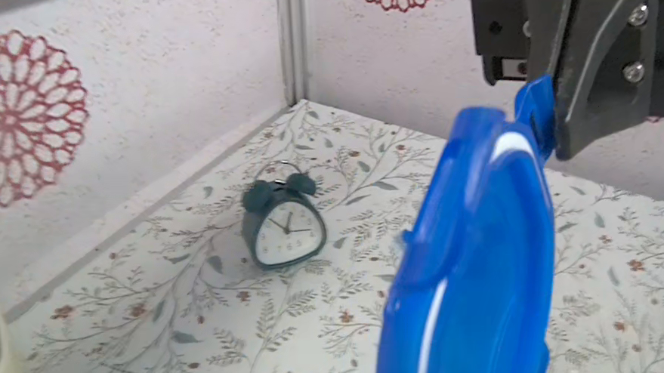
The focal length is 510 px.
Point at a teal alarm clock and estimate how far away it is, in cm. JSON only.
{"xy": [285, 232], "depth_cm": 55.2}
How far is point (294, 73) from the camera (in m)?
0.887
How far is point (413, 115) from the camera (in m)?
0.867
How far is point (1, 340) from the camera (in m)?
0.416
